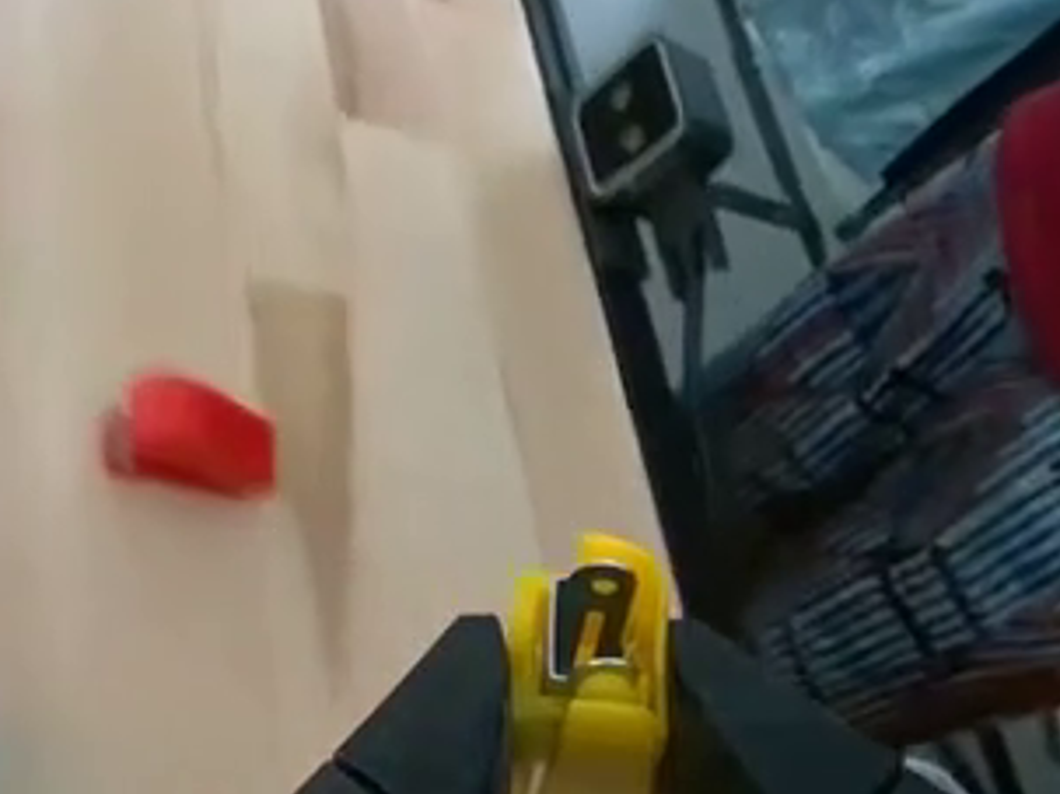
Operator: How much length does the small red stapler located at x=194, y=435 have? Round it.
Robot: About 4 cm
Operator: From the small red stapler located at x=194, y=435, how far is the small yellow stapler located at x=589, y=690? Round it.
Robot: About 18 cm
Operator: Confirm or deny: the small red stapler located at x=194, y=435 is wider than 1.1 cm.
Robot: Yes
